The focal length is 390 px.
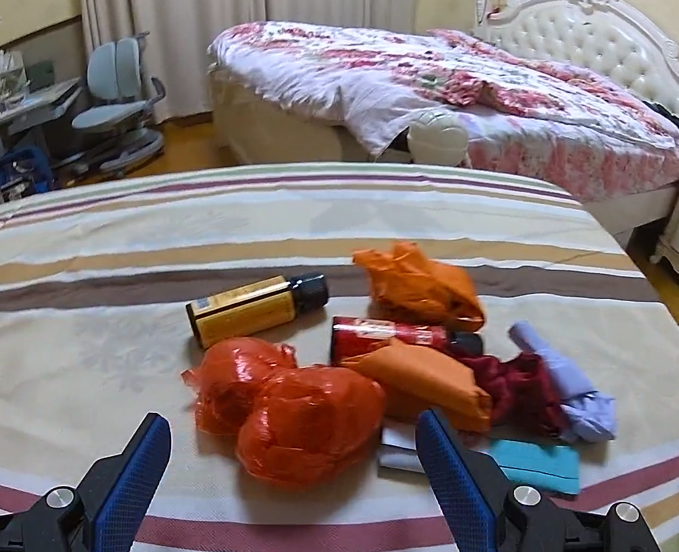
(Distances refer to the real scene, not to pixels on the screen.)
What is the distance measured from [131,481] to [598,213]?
1.242 meters

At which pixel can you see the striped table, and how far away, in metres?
(35,349), 0.172 metres

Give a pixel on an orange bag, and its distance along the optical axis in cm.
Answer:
[420, 282], 17.3 cm

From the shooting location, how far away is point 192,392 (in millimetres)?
162

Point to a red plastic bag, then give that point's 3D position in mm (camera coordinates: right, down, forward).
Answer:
(294, 406), at (-14, 40, 115)

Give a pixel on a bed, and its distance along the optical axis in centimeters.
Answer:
[445,83], 65.0 centimeters

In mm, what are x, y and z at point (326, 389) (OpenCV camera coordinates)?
(-4, 35, 115)

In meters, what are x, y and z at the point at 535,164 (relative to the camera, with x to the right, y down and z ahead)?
(0.408, -0.237, 0.706)

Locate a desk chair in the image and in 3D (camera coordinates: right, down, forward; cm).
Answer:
[117,109], at (-122.5, -100.0, 181.1)

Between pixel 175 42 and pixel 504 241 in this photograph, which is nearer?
pixel 504 241

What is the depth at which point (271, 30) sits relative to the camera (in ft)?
5.244

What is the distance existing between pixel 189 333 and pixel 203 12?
2.740m

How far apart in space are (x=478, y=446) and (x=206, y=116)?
2866mm

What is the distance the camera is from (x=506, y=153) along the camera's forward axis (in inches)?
25.62

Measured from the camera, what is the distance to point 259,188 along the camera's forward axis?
0.321 m

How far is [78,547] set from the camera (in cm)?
4.9

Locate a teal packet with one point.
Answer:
(534, 466)

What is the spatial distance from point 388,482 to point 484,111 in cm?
69.6

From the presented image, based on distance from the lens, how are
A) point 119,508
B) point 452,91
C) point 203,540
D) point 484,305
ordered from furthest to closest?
point 452,91 > point 484,305 > point 203,540 > point 119,508

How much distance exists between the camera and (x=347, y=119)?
25.01 inches

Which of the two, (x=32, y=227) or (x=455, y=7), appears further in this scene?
(x=455, y=7)

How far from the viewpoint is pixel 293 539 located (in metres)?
0.114

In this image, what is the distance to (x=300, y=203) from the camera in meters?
0.301
